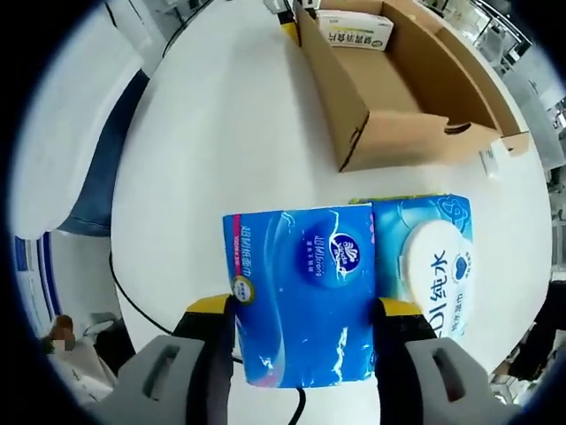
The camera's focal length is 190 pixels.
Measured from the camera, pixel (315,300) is 84 mm away.
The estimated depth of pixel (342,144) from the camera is 141 mm.
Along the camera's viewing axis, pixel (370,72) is 185 mm out.
